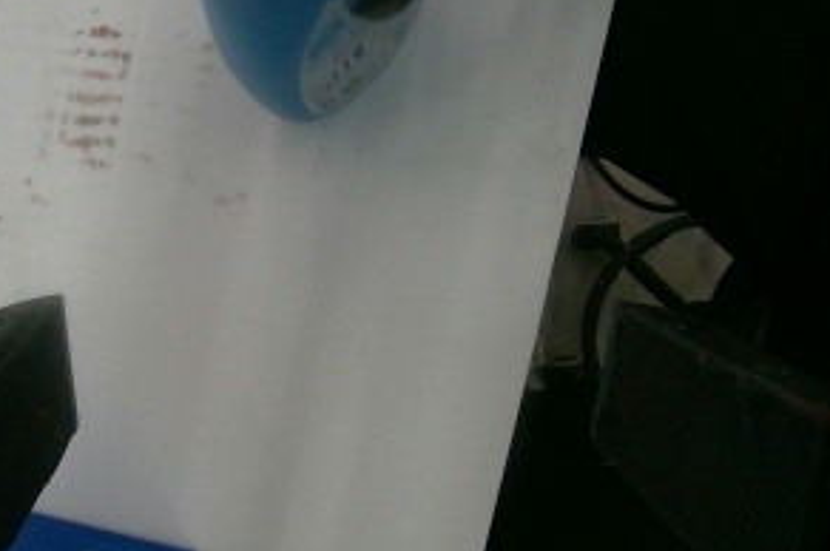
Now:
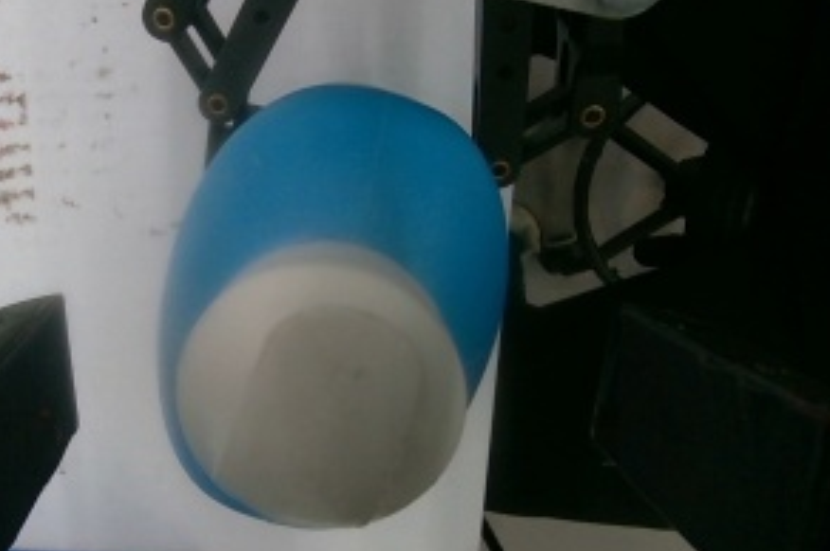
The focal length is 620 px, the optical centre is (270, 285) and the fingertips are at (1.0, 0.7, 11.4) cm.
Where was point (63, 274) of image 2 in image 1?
[122, 225]
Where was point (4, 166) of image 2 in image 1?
[93, 113]
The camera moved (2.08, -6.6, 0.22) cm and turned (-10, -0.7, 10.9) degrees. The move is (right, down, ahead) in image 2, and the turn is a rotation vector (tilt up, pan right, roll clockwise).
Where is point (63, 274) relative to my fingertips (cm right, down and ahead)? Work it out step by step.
Match in image 1: (122, 225)
Lens distortion: small
Corrected for the turn = (122, 225) rotated by (10, 0.7, -10.9) degrees = (106, 143)
Shift in y = 143 - 274 = -131 px
Pixels from centre = 143 - 285 = -142 px
Depth = (focal length * move down - pixels from centre * move ahead) / shift = (620 * (-6.6) - (-142) * 0.22) / (-131) = (-4092 - (-31.24)) / (-131) = -4060.76 / (-131) = 31.0 cm
Right of the camera = (x - centre x) * depth / focal length = (63 - 270) * 31.0 / 620 = -10.3 cm
Down from the camera = (y - centre y) * depth / focal length = (274 - 285) * 31.0 / 620 = -0.6 cm
Offset = (right, down, depth) - fingertips = (-10.3, -0.6, 31.0) - (1.0, 0.7, 11.4) = (-11.3, -1.3, 19.6) cm
Is that point where the fingertips would close? no
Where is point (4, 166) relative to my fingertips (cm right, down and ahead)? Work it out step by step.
Match in image 1: (93, 113)
Lens distortion: small
Corrected for the turn = (93, 113) rotated by (10, 0.7, -10.9) degrees = (49, 30)
Shift in y = 30 - 166 = -136 px
Pixels from centre = 30 - 285 = -255 px
Depth = (focal length * move down - pixels from centre * move ahead) / shift = (620 * (-6.6) - (-255) * 0.22) / (-136) = (-4092 - (-56.1)) / (-136) = -4035.9 / (-136) = 29.7 cm
Right of the camera: about -12.8 cm
Down from the camera: about -5.8 cm
Offset = (right, down, depth) - fingertips = (-12.8, -5.8, 29.7) - (1.0, 0.7, 11.4) = (-13.8, -6.5, 18.3) cm
Is that point where the fingertips would close? no
